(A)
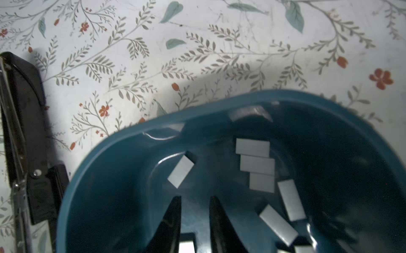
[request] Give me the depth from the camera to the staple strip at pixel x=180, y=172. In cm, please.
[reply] Approximately 12.7 centimetres
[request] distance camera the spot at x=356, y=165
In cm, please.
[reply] Approximately 6.8 centimetres
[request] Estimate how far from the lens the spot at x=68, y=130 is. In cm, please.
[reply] Approximately 16.4 centimetres
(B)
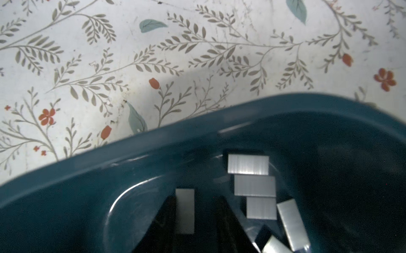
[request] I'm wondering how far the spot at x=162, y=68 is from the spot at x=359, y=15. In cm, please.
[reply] Approximately 16.9 centimetres
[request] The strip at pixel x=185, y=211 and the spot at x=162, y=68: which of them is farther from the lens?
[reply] The spot at x=162, y=68
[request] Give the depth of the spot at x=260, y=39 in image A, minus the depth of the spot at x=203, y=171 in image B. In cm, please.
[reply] 4.5 centimetres
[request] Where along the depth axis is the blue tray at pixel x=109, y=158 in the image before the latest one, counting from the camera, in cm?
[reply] Approximately 8.8 centimetres
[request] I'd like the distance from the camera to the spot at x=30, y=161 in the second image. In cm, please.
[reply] Approximately 10.5 centimetres
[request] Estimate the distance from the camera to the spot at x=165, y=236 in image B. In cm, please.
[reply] Approximately 6.7 centimetres
